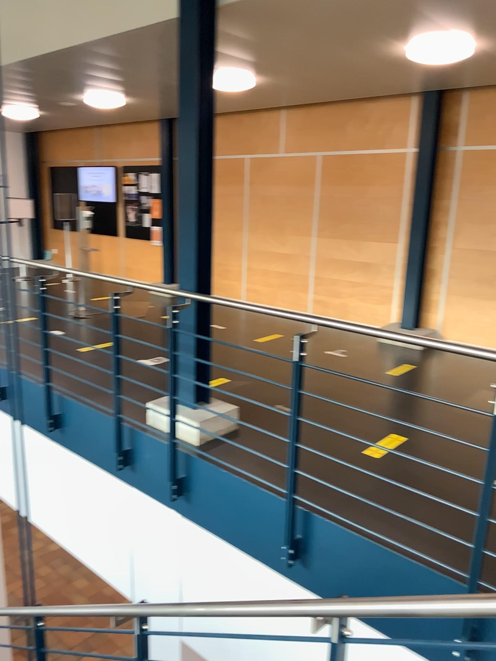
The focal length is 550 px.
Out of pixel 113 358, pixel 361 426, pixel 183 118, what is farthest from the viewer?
pixel 361 426

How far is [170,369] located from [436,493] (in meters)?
1.62

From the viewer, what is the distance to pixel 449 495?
2.81 metres

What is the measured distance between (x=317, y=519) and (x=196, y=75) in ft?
8.51

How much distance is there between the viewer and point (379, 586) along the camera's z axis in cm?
250

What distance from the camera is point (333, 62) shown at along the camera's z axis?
4203mm

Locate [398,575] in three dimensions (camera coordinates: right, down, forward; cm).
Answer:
(68, 114, 246)

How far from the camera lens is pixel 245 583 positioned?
3.19m

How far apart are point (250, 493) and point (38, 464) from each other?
2.26 m

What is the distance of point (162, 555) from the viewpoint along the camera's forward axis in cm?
364

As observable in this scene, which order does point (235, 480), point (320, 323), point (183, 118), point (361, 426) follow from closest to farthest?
1. point (320, 323)
2. point (235, 480)
3. point (183, 118)
4. point (361, 426)

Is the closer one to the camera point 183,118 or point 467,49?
point 183,118

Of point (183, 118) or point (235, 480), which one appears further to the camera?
point (183, 118)

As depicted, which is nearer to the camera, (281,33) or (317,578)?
(317,578)

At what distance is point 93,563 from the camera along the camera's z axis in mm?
4297

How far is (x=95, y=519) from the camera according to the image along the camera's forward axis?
4148 mm

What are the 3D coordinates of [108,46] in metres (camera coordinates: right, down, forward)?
(-1.06, -2.12, 4.19)

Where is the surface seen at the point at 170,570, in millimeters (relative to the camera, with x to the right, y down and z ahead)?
(-503, 1628, 3607)

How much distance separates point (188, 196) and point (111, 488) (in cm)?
214

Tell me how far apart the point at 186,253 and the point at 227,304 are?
1.90 feet

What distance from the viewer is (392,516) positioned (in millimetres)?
2674

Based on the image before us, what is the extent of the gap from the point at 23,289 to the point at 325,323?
1.45 meters

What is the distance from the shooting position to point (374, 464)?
3111mm
